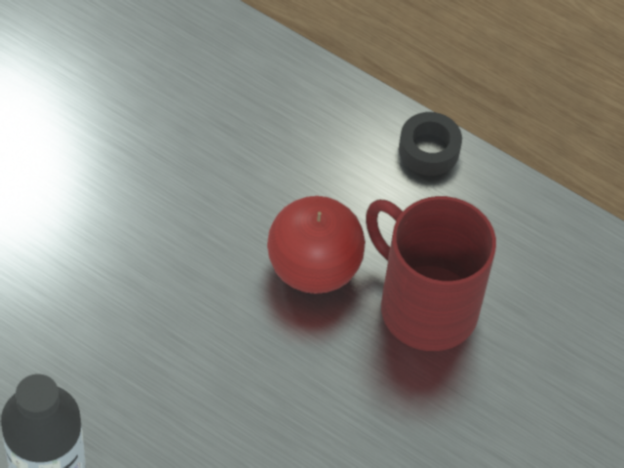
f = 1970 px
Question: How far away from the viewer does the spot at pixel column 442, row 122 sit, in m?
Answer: Along the camera's viewing axis, the spot at pixel column 442, row 122 is 1.66 m out.

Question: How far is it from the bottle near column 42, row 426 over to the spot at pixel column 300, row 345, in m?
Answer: Measured point to point, the bottle near column 42, row 426 and the spot at pixel column 300, row 345 are 0.26 m apart.

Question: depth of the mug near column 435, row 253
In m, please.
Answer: The range from the camera to the mug near column 435, row 253 is 1.59 m.

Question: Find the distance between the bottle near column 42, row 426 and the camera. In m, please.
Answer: Looking through the camera, the bottle near column 42, row 426 is about 1.39 m away.

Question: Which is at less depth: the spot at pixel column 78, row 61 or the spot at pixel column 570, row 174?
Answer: From the camera's viewpoint, the closer of the spot at pixel column 78, row 61 and the spot at pixel column 570, row 174 is the spot at pixel column 78, row 61.

